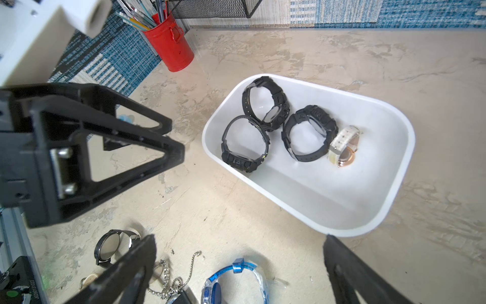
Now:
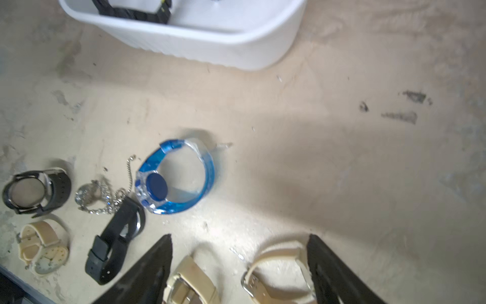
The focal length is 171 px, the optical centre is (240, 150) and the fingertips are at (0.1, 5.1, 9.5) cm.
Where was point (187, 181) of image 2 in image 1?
[239, 299]
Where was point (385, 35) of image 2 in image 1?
[441, 247]
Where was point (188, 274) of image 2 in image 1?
out of view
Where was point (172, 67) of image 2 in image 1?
[252, 192]
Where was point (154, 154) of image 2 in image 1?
[224, 268]
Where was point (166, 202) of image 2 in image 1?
out of view
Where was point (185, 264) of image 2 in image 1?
out of view
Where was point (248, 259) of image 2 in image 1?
out of view
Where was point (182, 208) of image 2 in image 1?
out of view
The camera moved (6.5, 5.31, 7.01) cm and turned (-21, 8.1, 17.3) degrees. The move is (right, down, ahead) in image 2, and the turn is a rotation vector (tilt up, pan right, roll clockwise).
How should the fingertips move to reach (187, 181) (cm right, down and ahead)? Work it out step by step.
Same point in image 1: (239, 299)
Lens distortion: small
With the camera's turn undone = (239, 299) rotated by (21, -8.1, -17.3) degrees = (245, 211)
Shift in x = 245 - 187 = 58 px
Pixels from centre = 245 - 240 = 5 px
Depth = (focal length * move right - pixels from centre * move ahead) / shift = (171 * 6.5 - 5 * 7.01) / 58 = (1111.5 - 35.05) / 58 = 1076.45 / 58 = 18.6 cm
Right of the camera: about -5.8 cm
Down from the camera: about 3.1 cm
From the fingertips = (right, down, depth) - fingertips = (-5.8, 3.1, 18.6) - (0.1, 5.1, 9.5) = (-5.9, -2.0, 9.1) cm
Would the fingertips close on that exact spot? no
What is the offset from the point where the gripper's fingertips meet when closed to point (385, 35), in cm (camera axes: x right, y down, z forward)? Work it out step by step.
Same point in image 1: (441, 247)
Lens distortion: small, but non-square pixels can throw off triangulation
Estimated depth: about 15.1 cm
Right of the camera: about 12.9 cm
Down from the camera: about -9.5 cm
From the fingertips = (right, down, depth) - fingertips = (12.9, -9.5, 15.1) - (0.1, 5.1, 9.5) = (12.8, -14.6, 5.6) cm
Would the fingertips close on that exact spot? no
